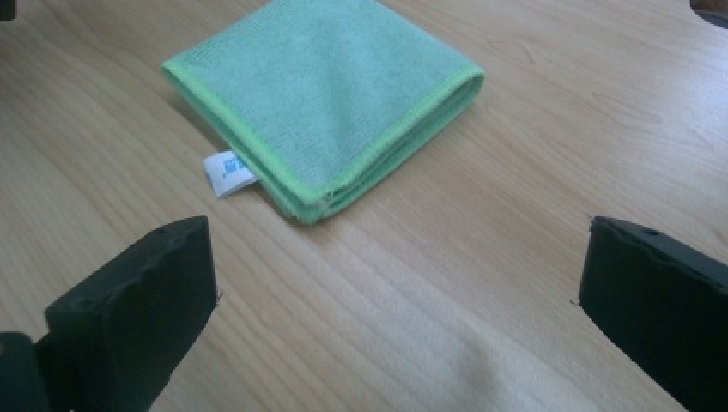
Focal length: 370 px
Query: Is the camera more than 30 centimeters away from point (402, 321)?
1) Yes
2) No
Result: 2
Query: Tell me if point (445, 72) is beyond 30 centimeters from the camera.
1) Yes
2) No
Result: 2
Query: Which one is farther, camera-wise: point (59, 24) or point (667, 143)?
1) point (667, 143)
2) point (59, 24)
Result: 2
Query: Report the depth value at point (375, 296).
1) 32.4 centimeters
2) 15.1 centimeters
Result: 2
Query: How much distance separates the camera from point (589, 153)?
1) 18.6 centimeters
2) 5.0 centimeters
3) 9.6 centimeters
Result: 1
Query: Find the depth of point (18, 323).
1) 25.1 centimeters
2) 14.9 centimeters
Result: 2
